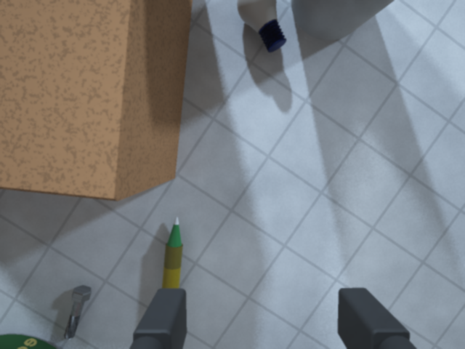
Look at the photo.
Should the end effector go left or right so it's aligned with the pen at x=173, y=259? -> Left.
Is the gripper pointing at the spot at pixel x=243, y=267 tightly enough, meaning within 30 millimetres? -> Yes.
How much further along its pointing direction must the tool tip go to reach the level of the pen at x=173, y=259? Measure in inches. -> Roughly 2.2 inches.
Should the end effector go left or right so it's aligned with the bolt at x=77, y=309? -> Left.
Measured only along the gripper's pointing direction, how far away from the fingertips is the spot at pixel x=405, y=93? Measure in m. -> Roughly 0.072 metres.
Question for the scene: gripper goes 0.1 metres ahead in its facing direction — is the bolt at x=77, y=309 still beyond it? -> No.
